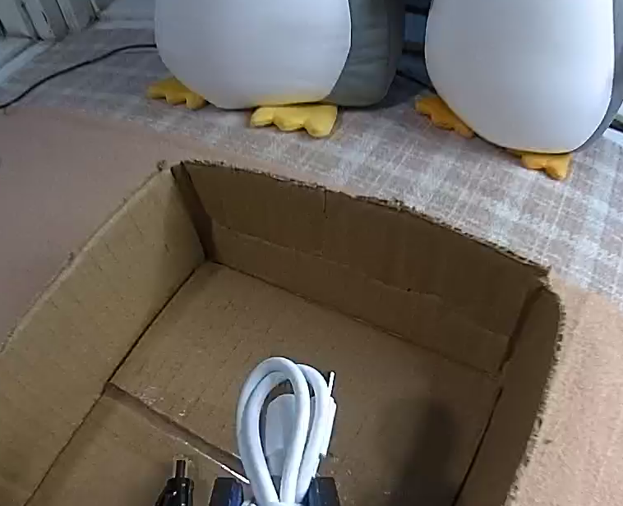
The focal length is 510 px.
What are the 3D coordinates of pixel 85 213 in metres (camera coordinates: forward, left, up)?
(0.294, 0.139, 0.029)

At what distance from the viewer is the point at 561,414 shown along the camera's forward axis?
0.617 ft

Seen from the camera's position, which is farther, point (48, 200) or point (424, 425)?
point (48, 200)

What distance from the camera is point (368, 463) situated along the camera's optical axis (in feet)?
0.576

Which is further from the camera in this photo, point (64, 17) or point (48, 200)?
point (64, 17)

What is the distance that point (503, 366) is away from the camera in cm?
18.9

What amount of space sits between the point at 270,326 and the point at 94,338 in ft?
0.252

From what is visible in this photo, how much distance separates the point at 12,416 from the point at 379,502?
0.145 m

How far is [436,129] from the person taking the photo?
32.1cm

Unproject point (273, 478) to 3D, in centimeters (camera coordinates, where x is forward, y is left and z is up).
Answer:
(10.3, 0.8, -4.9)

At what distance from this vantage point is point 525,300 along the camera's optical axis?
0.165 meters

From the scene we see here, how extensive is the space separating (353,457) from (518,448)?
7.2 centimetres

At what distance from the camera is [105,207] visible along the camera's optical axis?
0.294 m

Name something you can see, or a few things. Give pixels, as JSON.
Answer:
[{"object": "coiled white cable", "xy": [283, 425]}]

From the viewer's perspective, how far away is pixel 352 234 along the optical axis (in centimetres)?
19.5

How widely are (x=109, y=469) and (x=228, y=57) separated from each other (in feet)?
0.817

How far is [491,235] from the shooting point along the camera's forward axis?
258 mm

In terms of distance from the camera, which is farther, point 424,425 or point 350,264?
point 350,264
